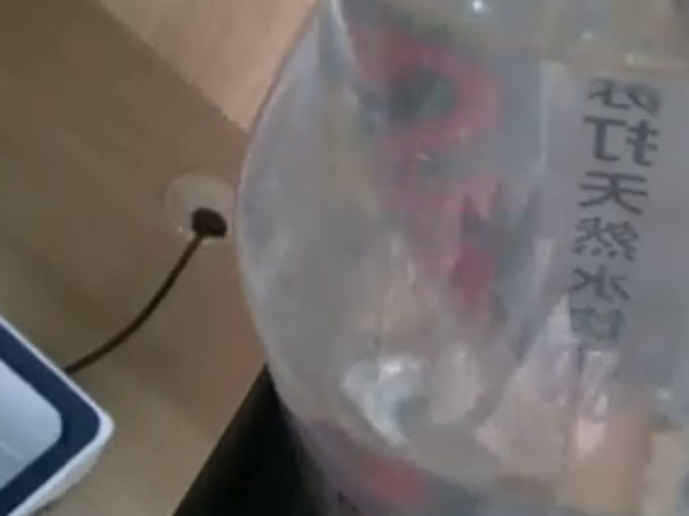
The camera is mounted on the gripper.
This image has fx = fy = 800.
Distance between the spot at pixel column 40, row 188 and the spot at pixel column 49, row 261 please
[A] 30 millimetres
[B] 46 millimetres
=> [B]
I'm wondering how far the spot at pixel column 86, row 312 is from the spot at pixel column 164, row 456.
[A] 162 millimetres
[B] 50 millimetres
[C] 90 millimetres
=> [C]
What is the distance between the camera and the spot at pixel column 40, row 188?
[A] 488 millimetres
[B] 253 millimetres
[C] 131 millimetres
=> [A]
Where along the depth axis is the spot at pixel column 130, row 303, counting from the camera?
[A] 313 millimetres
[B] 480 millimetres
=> [B]
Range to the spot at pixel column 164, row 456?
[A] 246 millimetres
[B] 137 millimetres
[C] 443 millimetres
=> [C]
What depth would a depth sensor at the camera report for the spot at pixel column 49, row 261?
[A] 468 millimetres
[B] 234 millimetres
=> [A]
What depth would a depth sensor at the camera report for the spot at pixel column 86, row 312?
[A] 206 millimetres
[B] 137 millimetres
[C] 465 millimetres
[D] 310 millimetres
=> [C]
